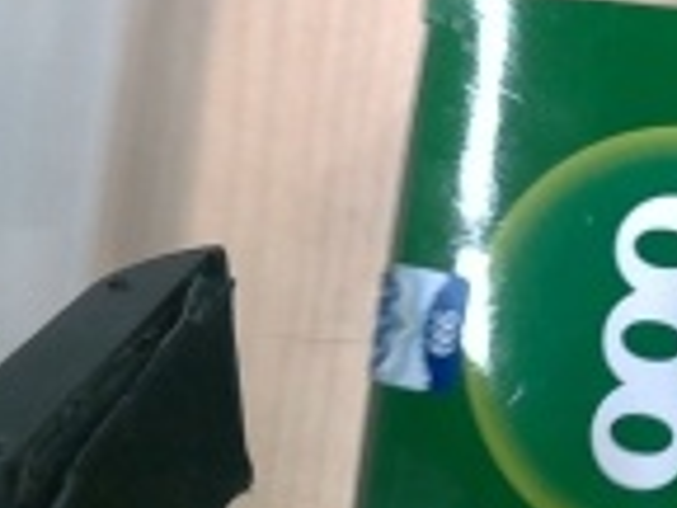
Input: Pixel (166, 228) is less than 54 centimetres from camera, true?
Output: Yes
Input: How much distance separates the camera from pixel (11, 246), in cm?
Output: 24.5 centimetres, roughly.
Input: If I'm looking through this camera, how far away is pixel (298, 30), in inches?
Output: About 9.1 inches.
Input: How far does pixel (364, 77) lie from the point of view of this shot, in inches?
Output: I'd estimate 8.9 inches.
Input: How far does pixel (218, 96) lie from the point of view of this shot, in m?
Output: About 0.235 metres.
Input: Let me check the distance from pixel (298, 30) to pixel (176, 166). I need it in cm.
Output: That's roughly 4.1 centimetres.
